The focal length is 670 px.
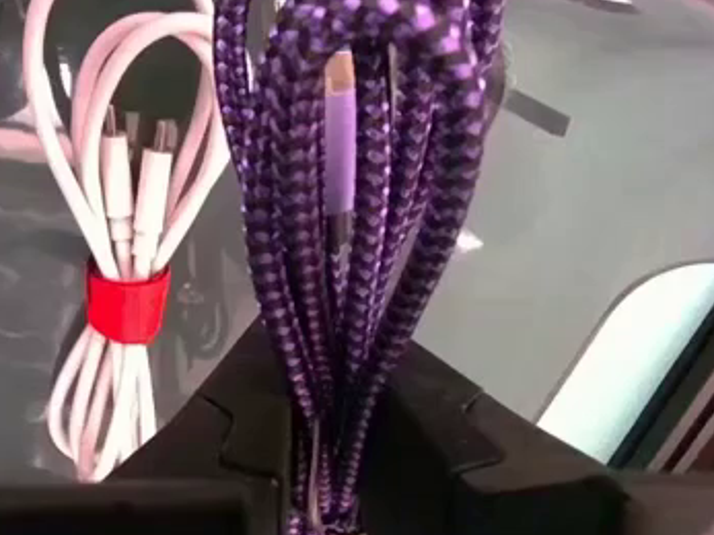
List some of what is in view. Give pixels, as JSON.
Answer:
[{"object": "red-pink tie", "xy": [116, 299]}]

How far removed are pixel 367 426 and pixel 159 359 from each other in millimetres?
102

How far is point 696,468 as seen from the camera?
0.922 feet

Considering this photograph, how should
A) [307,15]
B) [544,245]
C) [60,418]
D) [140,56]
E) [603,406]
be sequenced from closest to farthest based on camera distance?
[307,15] < [140,56] < [60,418] < [544,245] < [603,406]

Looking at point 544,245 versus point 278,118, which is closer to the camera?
point 278,118

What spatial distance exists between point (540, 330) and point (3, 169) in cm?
15.7

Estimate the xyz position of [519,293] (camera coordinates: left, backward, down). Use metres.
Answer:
(-0.046, -0.202, 0.007)

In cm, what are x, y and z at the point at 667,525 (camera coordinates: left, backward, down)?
(-1.7, -3.9, 1.4)

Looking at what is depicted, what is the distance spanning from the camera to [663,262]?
0.21 metres

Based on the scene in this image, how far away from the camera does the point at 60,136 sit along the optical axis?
126 mm

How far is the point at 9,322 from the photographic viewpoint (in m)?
0.15

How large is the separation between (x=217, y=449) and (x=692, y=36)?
163mm

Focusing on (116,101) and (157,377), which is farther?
(157,377)

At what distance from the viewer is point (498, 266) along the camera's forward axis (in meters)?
0.19

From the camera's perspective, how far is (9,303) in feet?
0.50

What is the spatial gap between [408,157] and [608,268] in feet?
0.49

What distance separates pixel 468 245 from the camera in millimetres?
187

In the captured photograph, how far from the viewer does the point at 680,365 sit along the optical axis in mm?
240
